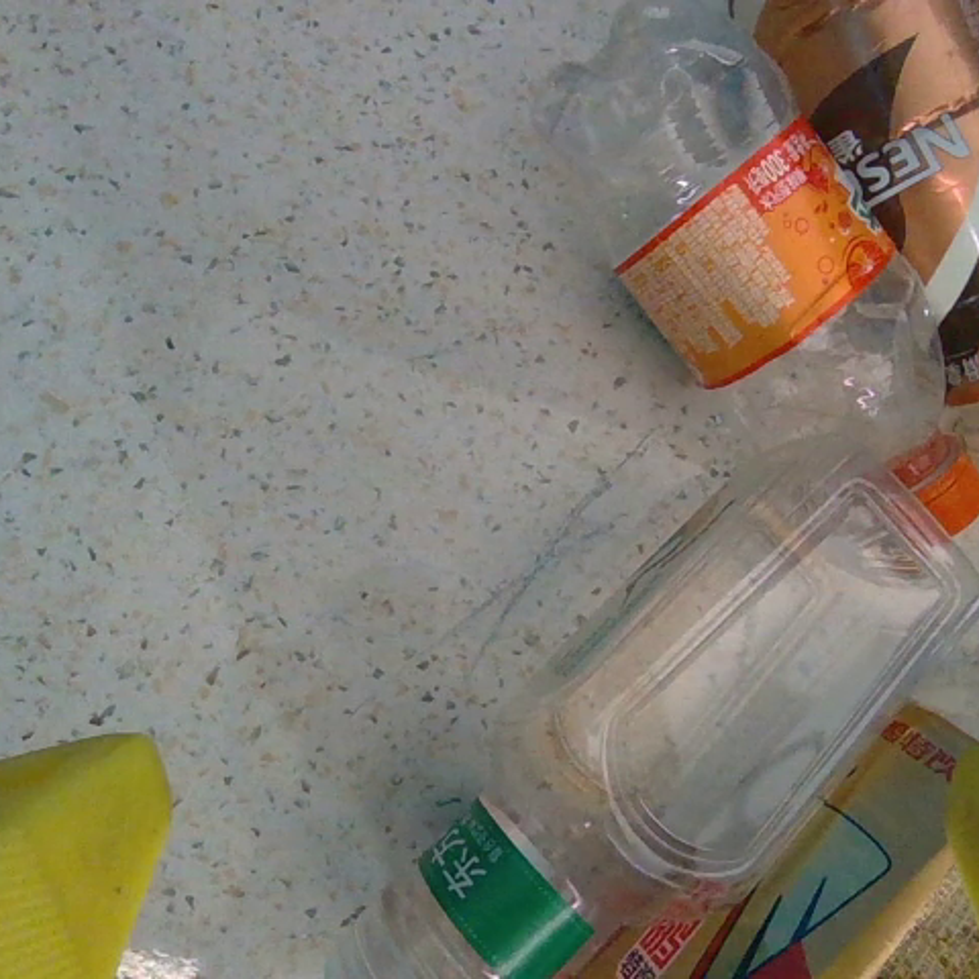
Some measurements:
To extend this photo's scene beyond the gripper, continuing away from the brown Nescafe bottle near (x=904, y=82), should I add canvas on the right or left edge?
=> Left.
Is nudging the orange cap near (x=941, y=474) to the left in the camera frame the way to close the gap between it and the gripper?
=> Yes.
